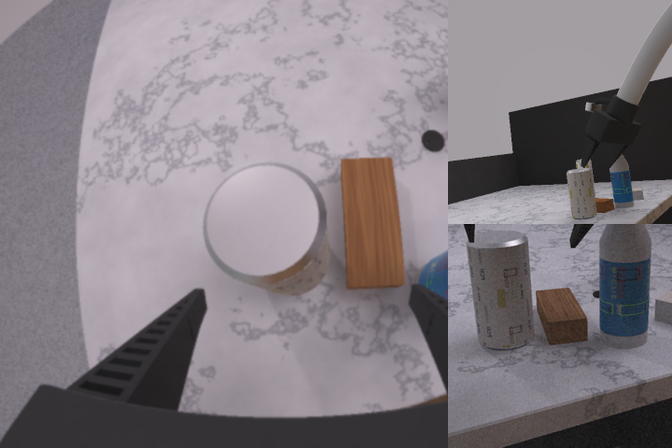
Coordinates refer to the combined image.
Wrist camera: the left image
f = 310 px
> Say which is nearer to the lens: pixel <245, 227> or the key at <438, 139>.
Pixel <245, 227>
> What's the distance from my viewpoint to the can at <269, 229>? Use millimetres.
150 mm
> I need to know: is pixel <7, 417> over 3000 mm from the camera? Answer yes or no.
No
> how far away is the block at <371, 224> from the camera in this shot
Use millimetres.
220 mm
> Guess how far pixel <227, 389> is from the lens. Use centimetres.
25.0 cm
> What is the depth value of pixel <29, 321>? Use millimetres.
1565 mm
